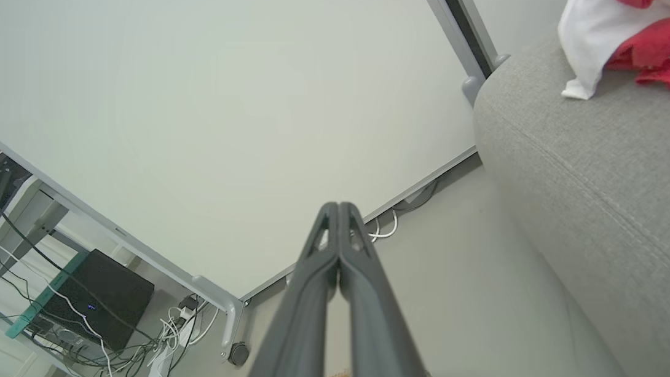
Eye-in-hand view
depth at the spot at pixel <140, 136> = 28 inches
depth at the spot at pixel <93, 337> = 62 inches
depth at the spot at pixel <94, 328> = 63 inches
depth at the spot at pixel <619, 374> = 14 inches
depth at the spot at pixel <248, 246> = 36 inches
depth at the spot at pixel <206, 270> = 38 inches
